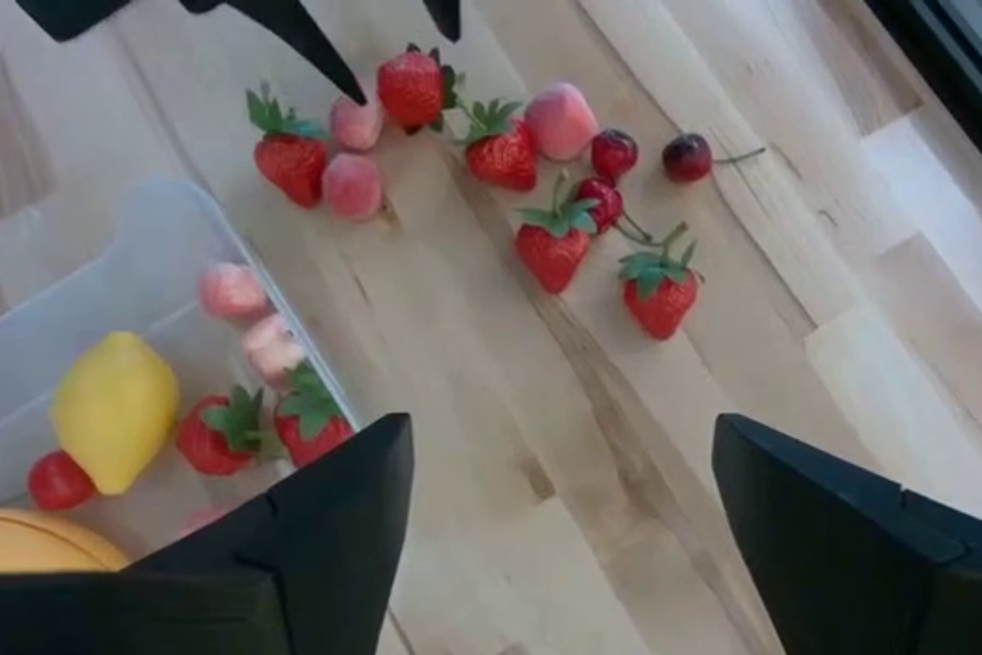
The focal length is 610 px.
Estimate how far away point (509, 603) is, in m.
0.258
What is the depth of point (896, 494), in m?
0.076
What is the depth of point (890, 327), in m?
0.287
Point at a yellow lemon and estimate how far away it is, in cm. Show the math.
Position in the image: (115, 411)
Opposite edges: (71, 365), (159, 453)
Size in pixels = √((159 - 71)² + (453 - 365)²) = 124 px
True size ≈ 4.7 cm
Distance = focal length × true size / size in pixels = 610 × 4.7 / 124 = 23.1 cm
